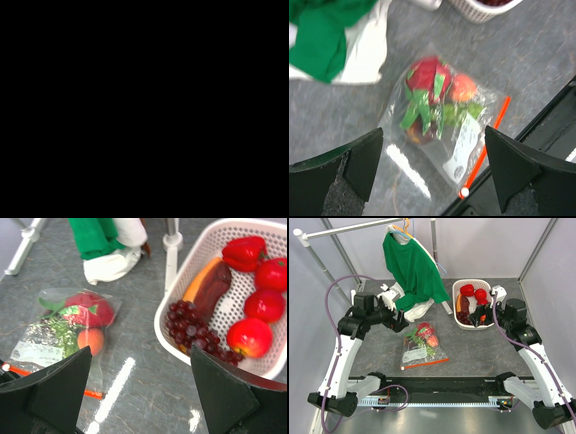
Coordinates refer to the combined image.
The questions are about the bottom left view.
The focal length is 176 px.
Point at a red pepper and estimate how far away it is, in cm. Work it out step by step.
Position in the image: (244, 251)
Edge pixels: (231, 240), (259, 261)
Span in the image = √((259 − 231)² + (261 − 240)²) = 35 px
Actual span ≈ 8.5 cm
Distance = focal length × actual span / span in the image = 176 × 8.5 / 35 = 42.7 cm
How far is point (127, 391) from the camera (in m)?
0.41
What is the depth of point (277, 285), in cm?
36.3
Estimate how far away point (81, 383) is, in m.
0.13
